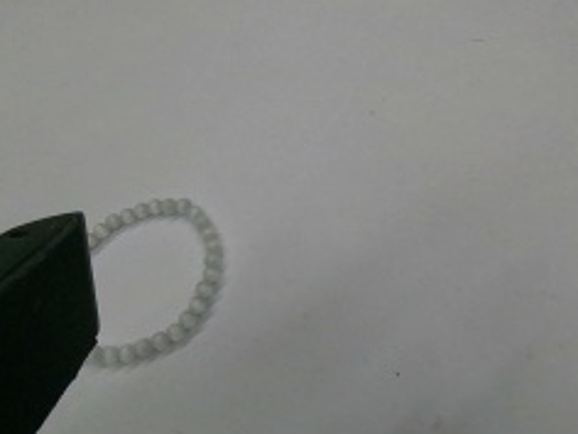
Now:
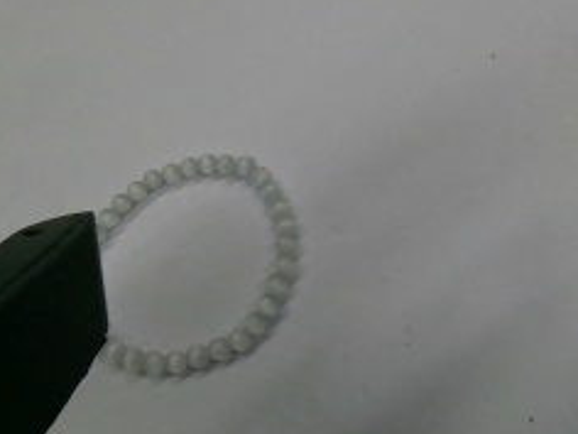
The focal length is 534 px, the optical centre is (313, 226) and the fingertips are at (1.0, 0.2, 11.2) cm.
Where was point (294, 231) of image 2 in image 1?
[220, 250]
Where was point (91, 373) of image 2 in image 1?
[79, 375]
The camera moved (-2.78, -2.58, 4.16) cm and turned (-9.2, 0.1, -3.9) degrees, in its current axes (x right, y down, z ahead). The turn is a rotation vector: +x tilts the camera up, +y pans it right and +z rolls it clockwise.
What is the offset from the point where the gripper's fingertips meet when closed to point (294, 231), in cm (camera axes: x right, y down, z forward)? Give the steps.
In image 1: (220, 250)
Lens distortion: small
Without the rotation = (220, 250) rotated by (9.2, -0.1, 3.9) degrees = (220, 158)
Disparity in x = 220 - 294 = -74 px
Pixels from centre = 220 - 313 = -93 px
Depth = (focal length * move right - pixels from centre * move ahead) / disparity = (534 * (-2.78) - (-93) * 4.16) / (-74) = (-1484.52 - (-386.88)) / (-74) = -1097.64 / (-74) = 14.8 cm
Right of the camera = (x - centre x) * depth / focal length = (294 - 313) * 14.8 / 534 = -0.5 cm
Down from the camera = (y - centre y) * depth / focal length = (231 - 226) * 14.8 / 534 = 0.1 cm
Offset = (right, down, depth) - fingertips = (-0.5, 0.1, 14.8) - (1.0, 0.2, 11.2) = (-1.5, -0.1, 3.6) cm
Between the fingers? no
